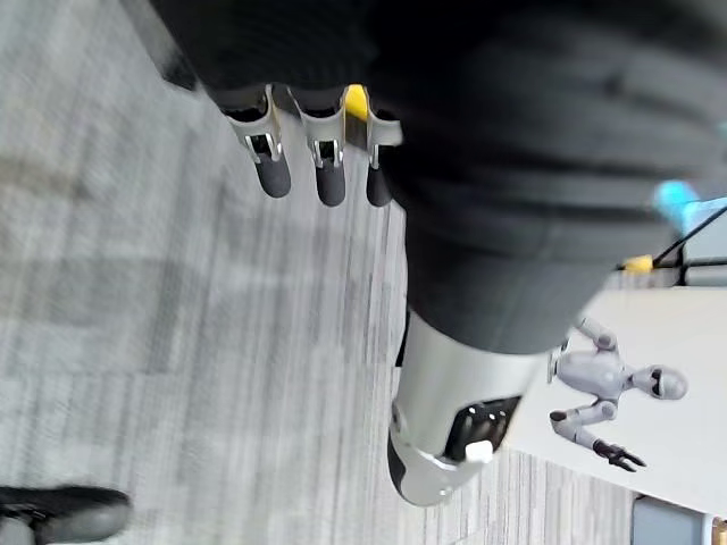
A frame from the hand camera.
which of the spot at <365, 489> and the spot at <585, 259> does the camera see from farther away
spot at <365, 489>
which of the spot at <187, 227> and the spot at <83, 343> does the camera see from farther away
spot at <187, 227>
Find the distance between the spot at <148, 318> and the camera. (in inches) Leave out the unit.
19.6
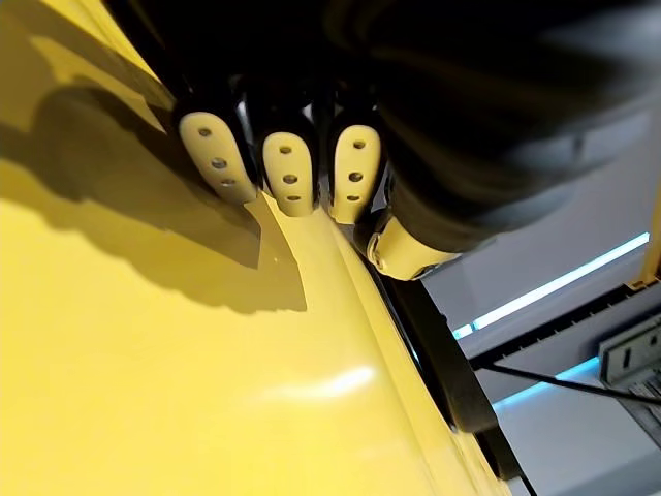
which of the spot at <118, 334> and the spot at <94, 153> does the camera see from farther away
spot at <94, 153>
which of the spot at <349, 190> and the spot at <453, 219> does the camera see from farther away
spot at <349, 190>
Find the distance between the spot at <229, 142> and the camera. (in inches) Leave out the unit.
3.3
